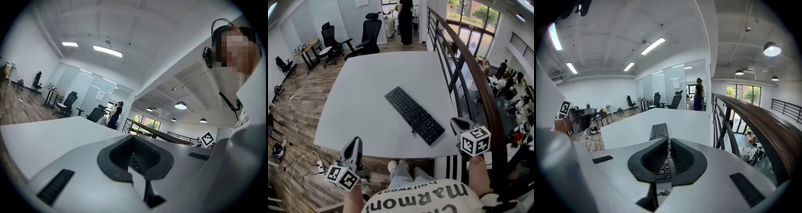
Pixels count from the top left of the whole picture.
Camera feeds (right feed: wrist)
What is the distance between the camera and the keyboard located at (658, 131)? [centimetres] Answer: Somewhere near 43.8 cm.
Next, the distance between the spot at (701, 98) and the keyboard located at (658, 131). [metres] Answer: Around 2.416 m, point to point.
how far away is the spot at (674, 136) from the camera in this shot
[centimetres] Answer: Close to 40.5 cm.
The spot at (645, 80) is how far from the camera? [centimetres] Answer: It's roughly 414.2 cm from the lens.
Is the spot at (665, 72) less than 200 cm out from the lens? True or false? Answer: false
